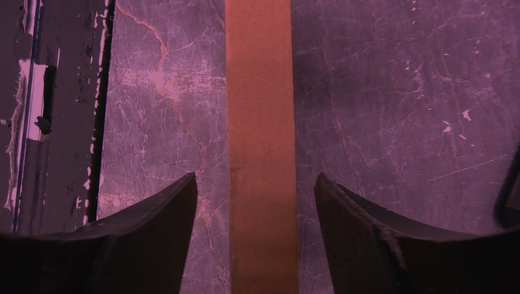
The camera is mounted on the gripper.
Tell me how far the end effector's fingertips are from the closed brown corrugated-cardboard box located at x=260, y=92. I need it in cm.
5.3
